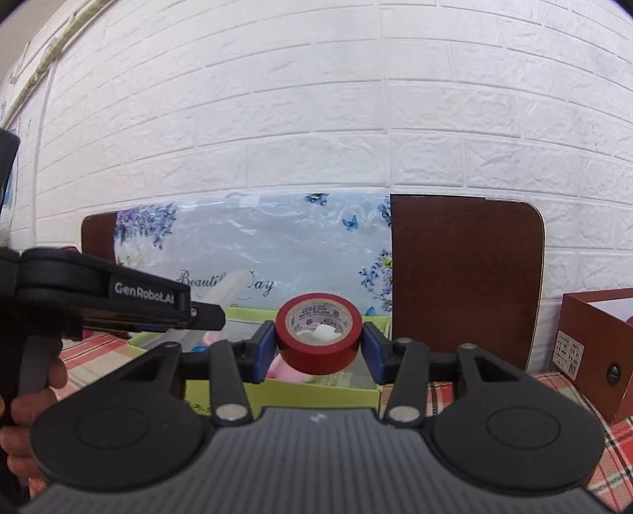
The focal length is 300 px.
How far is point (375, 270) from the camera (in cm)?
36.4
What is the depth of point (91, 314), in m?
0.09
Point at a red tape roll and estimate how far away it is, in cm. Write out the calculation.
Pixel: (306, 311)
Endpoints: (276, 333), (360, 333)
Size in pixels = 360 − 276 = 84 px
Real size ≈ 3.8 cm
Depth = focal length × real size / size in pixels = 300 × 3.8 / 84 = 13.6 cm
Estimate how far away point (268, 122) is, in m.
0.40
